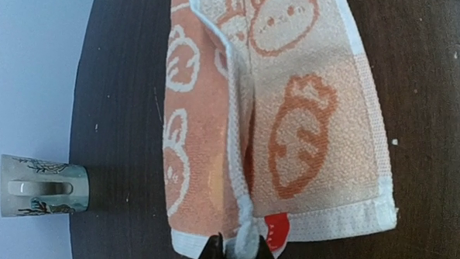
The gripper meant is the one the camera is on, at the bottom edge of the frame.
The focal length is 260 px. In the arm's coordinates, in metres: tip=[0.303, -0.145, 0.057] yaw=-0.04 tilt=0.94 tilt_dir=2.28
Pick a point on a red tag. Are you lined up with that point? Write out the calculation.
Red tag: at (277, 228)
Where the gripper would land if lowered vertically: (289, 227)
Offset right in the picture ≈ -0.006 m
Offset up in the picture ≈ -0.001 m
Picture right, in the arm's axes = (cos(yaw), sin(yaw)) = (cos(-0.04), sin(-0.04)) = (0.999, -0.040)
Picture up, in the arm's axes = (-sin(yaw), cos(yaw)) = (0.040, 0.999)
Move = offset right × picture right + offset up × picture up = -0.006 × (0.999, -0.040) + (-0.001) × (0.040, 0.999) = (-0.006, -0.001) m
New position = tip + move = (0.303, -0.145) + (-0.006, -0.001) = (0.297, -0.146) m
Distance to move = √((-0.006)² + (-0.001)²) = 0.006 m
Lined up (within 0.02 m)? 0.006 < 0.02, so yes
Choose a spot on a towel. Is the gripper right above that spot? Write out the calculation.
Towel: at (288, 73)
Where the gripper would land if lowered vertically: (289, 227)
Offset right in the picture ≈ 0.001 m
Offset up in the picture ≈ 0.081 m
Picture right, in the arm's axes = (cos(yaw), sin(yaw)) = (cos(-0.04), sin(-0.04)) = (0.999, -0.040)
Picture up, in the arm's axes = (-sin(yaw), cos(yaw)) = (0.040, 0.999)
Move = offset right × picture right + offset up × picture up = 0.001 × (0.999, -0.040) + 0.081 × (0.040, 0.999) = (0.004, 0.081) m
New position = tip + move = (0.303, -0.145) + (0.004, 0.081) = (0.307, -0.064) m
Distance to move = √(0.004² + 0.081²) = 0.081 m
Lined up (within 0.02 m)? 0.081 ≥ 0.02, so no
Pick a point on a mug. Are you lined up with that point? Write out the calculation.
Mug: at (44, 185)
Where the gripper would land if lowered vertically: (289, 227)
Offset right in the picture ≈ -0.316 m
Offset up in the picture ≈ -0.011 m, ignoring height (the point only appears above the landing spot because of the viewpoint)
Picture right, in the arm's axes = (cos(yaw), sin(yaw)) = (cos(-0.04), sin(-0.04)) = (0.999, -0.040)
Picture up, in the arm's axes = (-sin(yaw), cos(yaw)) = (0.040, 0.999)
Move = offset right × picture right + offset up × picture up = -0.316 × (0.999, -0.040) + (-0.011) × (0.040, 0.999) = (-0.316, 0.002) m
New position = tip + move = (0.303, -0.145) + (-0.316, 0.002) = (-0.013, -0.143) m
Distance to move = √((-0.316)² + 0.002²) = 0.316 m
Lined up (within 0.02 m)? 0.316 ≥ 0.02, so no
